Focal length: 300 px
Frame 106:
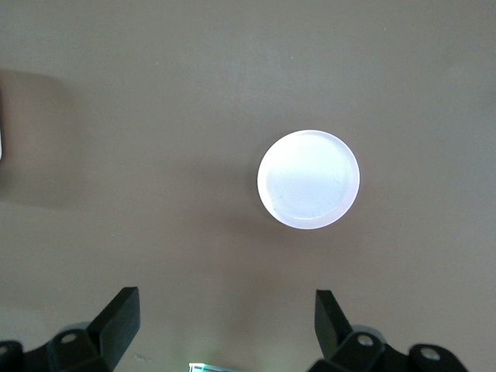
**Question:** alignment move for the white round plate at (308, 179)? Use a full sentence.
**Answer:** Depth aside, aligning with the white round plate at (308, 179) needs a move of 4.9 inches right and 1.1 inches up.

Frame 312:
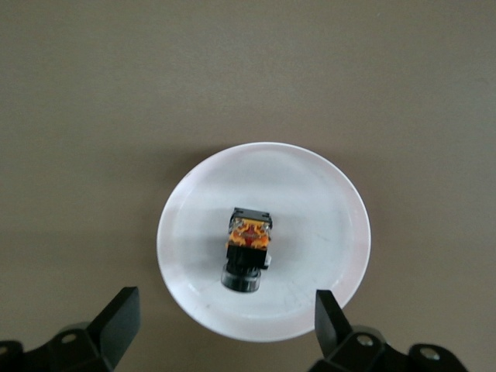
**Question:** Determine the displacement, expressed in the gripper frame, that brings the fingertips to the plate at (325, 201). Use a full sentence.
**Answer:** To bring the fingertips to the plate at (325, 201), the gripper must move 3.1 inches right, 1.4 inches up and 4.2 inches forward.

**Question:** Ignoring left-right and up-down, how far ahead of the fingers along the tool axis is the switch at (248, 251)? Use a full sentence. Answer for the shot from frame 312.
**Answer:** The fingertips would come level with the switch at (248, 251) after a forward move of 3.3 inches.

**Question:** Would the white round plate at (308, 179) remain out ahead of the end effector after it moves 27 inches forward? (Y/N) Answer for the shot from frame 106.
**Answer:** N

